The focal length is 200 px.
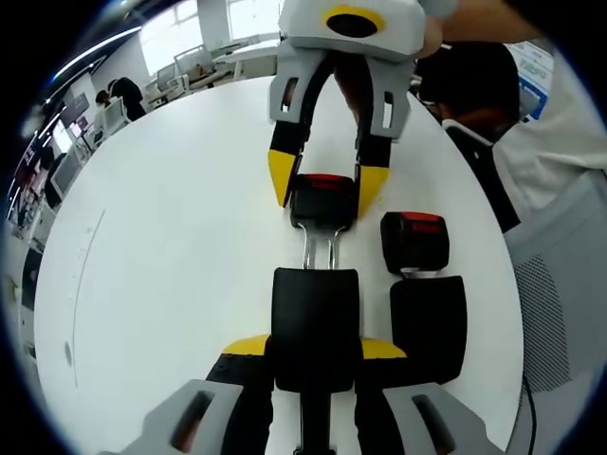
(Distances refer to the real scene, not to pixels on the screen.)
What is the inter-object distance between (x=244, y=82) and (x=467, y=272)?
0.567 metres

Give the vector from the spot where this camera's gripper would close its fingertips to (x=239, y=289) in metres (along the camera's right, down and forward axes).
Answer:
(-0.056, -0.024, 0.022)

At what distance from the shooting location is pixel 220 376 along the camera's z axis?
0.062 metres

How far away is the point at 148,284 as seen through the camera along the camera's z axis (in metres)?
0.135

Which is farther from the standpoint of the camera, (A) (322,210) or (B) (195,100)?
(B) (195,100)

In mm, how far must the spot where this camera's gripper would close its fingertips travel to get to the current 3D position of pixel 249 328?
47

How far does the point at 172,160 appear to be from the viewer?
0.699 ft

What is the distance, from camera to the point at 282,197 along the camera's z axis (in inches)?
6.30

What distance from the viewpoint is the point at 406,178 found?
190mm

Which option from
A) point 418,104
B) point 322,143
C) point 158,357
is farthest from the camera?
point 418,104

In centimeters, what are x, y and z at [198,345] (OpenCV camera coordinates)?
(-8.3, 7.6, 11.6)

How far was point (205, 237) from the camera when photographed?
0.157 m

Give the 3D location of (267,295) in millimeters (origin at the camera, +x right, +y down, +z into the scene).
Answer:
(-31, 38, 136)

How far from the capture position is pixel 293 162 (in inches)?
5.59

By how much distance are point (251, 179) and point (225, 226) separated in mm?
56

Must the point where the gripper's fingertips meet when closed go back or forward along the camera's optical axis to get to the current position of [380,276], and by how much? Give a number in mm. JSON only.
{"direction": "forward", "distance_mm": 27}

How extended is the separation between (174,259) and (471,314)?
0.264 metres

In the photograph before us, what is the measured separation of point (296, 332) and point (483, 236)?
0.210 m

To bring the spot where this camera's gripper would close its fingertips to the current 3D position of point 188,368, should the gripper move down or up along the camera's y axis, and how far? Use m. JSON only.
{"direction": "down", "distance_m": 0.035}

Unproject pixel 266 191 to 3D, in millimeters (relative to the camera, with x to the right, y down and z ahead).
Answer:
(-42, -46, 179)

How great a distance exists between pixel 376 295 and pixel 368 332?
27mm

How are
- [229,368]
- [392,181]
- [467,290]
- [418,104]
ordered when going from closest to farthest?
[229,368] → [467,290] → [392,181] → [418,104]

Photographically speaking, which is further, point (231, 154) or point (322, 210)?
point (231, 154)

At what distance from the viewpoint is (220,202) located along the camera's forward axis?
17.4 centimetres

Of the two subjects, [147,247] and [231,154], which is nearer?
[147,247]

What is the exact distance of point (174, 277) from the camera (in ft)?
0.458

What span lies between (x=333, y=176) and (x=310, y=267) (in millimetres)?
75
